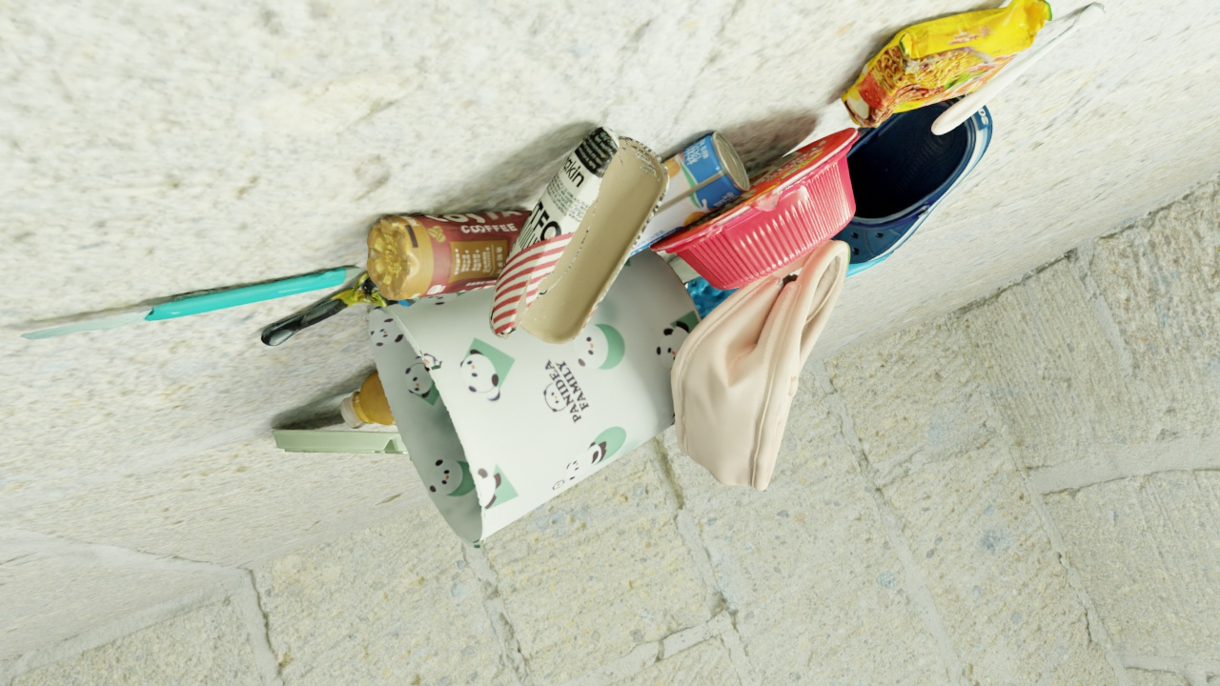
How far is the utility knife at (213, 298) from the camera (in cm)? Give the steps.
Edges: (21, 335), (358, 274)
True size across the line of sight: about 23.7 cm
Size in the image = sqrt((358 - 21)^2 + (335 - 274)^2) = 342 px
Focal length: about 870 px
Depth = focal length * true size / size in the image = 870 * 23.7 / 342 = 60.3 cm
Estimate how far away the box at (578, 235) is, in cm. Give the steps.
Edges: (623, 136), (507, 336)
True size across the line of sight: about 16.3 cm
Size in the image = sqrt((623 - 507)^2 + (336 - 136)^2) = 231 px
Depth = focal length * true size / size in the image = 870 * 16.3 / 231 = 61.4 cm
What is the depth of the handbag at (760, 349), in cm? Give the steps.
Edges: (826, 242), (734, 485)
True size across the line of sight: about 23.4 cm
Size in the image = sqrt((826 - 734)^2 + (485 - 242)^2) = 260 px
Depth = focal length * true size / size in the image = 870 * 23.4 / 260 = 78.3 cm
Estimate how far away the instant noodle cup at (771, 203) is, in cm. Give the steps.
Edges: (669, 252), (856, 129)
True size across the line of sight: about 18.7 cm
Size in the image = sqrt((856 - 669)^2 + (252 - 129)^2) = 224 px
Depth = focal length * true size / size in the image = 870 * 18.7 / 224 = 72.6 cm
